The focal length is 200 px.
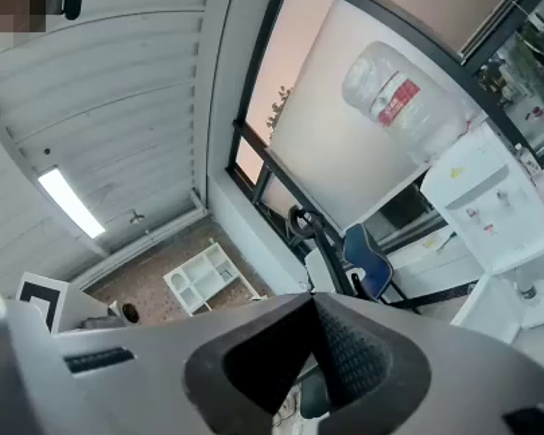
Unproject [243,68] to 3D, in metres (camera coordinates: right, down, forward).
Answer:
(-0.356, -1.494, 1.784)

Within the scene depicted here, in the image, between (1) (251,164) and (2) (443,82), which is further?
(1) (251,164)

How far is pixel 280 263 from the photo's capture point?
274.1cm

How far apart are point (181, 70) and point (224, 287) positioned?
116.59 inches

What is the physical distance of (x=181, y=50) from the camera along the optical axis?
148.7 centimetres

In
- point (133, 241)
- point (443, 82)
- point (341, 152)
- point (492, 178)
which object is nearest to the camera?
point (492, 178)

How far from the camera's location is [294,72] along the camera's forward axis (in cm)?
147.5

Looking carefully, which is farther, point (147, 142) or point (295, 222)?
point (147, 142)

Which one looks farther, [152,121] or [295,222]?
[152,121]

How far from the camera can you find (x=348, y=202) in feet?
5.866

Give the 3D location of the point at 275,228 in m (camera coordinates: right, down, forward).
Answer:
(0.044, 0.153, 2.901)

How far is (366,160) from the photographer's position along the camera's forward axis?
141.7 centimetres

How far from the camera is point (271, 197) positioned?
274.6 centimetres

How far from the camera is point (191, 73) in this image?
5.810ft

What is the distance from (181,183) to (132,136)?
1.281 m

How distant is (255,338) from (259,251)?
300.6 cm

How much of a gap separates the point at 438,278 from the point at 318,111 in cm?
155.7

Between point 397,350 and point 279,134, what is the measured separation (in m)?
2.153

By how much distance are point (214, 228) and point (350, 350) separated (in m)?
3.774

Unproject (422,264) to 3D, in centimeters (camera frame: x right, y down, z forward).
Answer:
(95.0, 33.1, 107.8)

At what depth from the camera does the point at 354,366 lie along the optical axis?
7.5 cm

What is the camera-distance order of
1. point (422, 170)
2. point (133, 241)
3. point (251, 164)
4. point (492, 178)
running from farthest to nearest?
point (133, 241), point (251, 164), point (422, 170), point (492, 178)

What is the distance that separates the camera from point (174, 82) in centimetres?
173.9
